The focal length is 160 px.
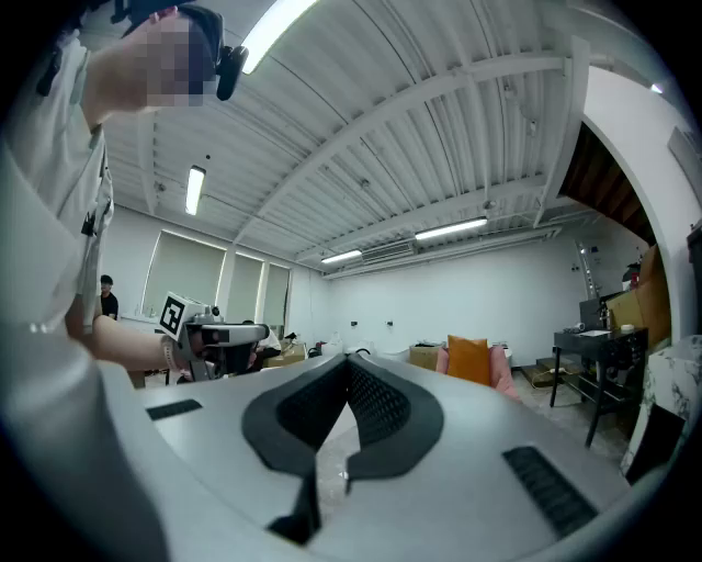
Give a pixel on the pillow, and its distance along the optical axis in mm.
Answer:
[468, 360], 1175 mm

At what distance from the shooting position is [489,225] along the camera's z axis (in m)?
2.771

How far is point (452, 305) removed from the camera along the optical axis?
334.2cm

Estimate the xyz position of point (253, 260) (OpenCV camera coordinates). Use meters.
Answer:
(-2.553, -0.338, 3.998)

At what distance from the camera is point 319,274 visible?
552.8cm

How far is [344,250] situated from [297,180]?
2511 mm

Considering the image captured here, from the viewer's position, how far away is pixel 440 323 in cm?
340.6

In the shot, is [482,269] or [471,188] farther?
[482,269]

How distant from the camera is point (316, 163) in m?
1.606

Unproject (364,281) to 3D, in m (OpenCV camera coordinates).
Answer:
(0.419, 0.241, 4.971)

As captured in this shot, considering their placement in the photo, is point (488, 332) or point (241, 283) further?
point (241, 283)

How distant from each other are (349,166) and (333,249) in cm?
230.1

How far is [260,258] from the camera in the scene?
13.476 feet

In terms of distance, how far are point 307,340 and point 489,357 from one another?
4.564 m

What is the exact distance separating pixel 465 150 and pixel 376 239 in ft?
8.226

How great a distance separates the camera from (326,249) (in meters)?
3.837

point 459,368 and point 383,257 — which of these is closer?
point 459,368

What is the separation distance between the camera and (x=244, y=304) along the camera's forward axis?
3656mm
